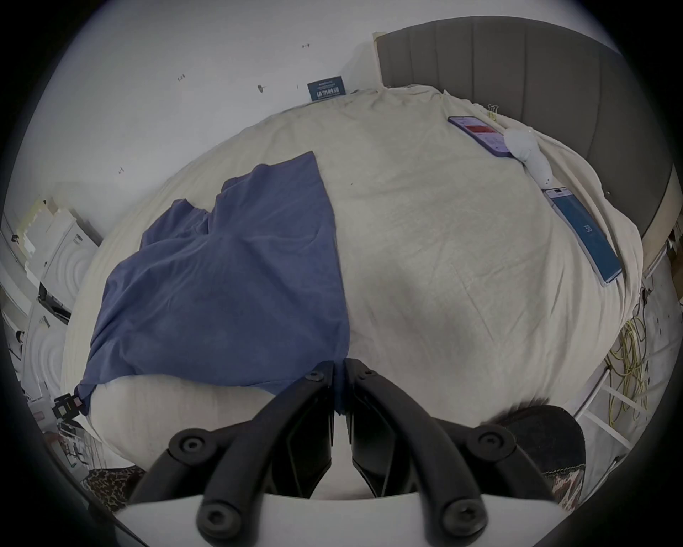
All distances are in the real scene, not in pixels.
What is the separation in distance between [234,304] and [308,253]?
0.085 metres

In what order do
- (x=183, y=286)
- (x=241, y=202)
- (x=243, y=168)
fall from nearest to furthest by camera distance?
(x=183, y=286)
(x=241, y=202)
(x=243, y=168)

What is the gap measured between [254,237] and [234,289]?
2.51 inches

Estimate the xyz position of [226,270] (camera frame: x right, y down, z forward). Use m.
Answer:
(-0.119, -0.004, 0.187)

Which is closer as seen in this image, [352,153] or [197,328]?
[197,328]

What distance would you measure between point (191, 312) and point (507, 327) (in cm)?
28.9

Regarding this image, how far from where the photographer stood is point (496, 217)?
16.5cm

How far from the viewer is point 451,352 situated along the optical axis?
0.120 metres

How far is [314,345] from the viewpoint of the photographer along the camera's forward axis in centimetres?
14.1

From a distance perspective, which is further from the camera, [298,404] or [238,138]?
[238,138]

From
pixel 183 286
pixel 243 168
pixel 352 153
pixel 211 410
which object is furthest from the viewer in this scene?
pixel 243 168

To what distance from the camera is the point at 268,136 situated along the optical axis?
46.6 centimetres

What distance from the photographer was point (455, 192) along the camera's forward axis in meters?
0.194

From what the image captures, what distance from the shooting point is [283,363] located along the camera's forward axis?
0.459ft

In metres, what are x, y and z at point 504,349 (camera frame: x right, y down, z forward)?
(0.118, 0.055, 0.109)

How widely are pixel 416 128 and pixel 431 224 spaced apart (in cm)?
25.5

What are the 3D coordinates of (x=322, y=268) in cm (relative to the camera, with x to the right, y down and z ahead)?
(-1.6, -0.5, 17.5)

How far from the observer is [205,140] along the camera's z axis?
2.448 feet

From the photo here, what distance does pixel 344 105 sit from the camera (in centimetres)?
50.3

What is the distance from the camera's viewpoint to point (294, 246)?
0.192 metres

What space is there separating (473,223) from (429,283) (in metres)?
0.085

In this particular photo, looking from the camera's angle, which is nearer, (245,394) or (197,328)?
(245,394)

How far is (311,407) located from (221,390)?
0.131 m
